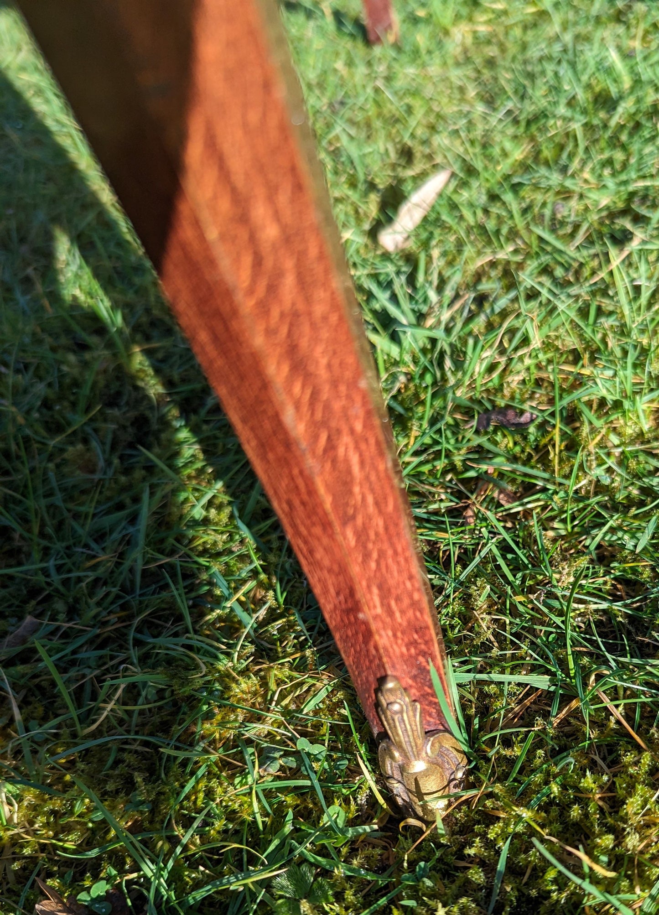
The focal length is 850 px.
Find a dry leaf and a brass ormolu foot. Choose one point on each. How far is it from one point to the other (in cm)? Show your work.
Dry leaf: at (413, 212), depth ≈ 53.2 cm
Brass ormolu foot: at (417, 755), depth ≈ 31.1 cm
Offset in the image plane ≈ 26.2 cm
Depth offset = 53.2 - 31.1 = 22.1 cm
Distance = √(offset in the image plane² + depth offset²) = √(26.2² + 22.1²) = 34.3 cm
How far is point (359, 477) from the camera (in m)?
0.258
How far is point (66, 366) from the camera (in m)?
0.506
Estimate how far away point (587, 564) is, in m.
0.374
